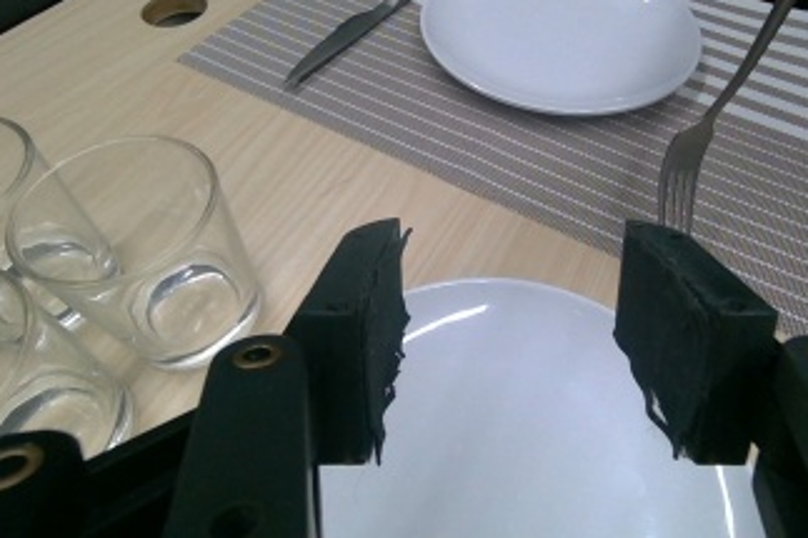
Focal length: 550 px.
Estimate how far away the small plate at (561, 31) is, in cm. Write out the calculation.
Physical size: about 20.2 cm
Edges: (421, 4), (698, 59)
Size in pixels = sqrt((698 - 421)^2 + (59 - 4)^2) = 282 px
Depth = focal length * physical size / size in pixels = 550 * 20.2 / 282 = 39.4 cm
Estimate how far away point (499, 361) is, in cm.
25.2
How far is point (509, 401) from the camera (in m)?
0.243
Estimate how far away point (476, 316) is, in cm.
25.6
